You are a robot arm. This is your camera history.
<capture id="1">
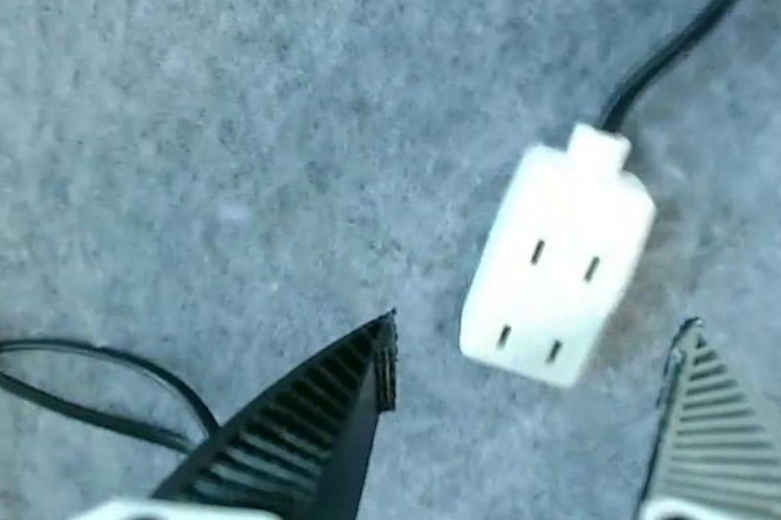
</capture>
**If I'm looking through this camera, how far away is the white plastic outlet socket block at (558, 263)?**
~127 millimetres

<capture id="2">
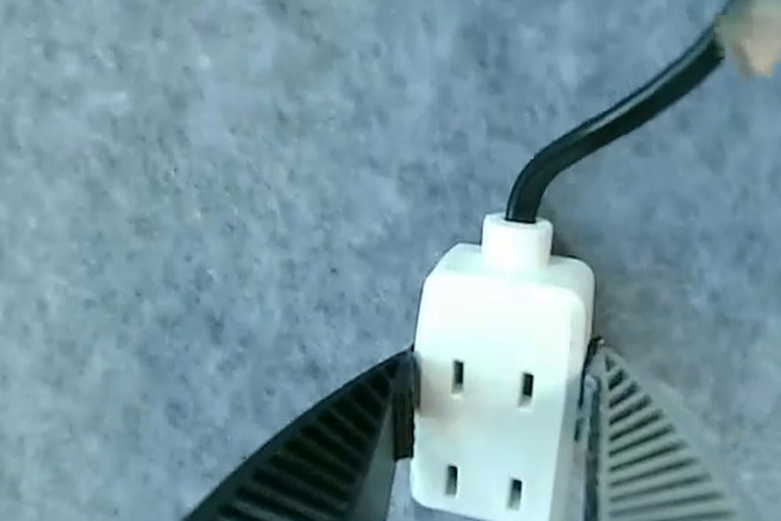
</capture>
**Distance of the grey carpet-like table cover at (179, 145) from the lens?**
~139 millimetres

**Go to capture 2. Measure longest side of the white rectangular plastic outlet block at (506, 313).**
~57 millimetres

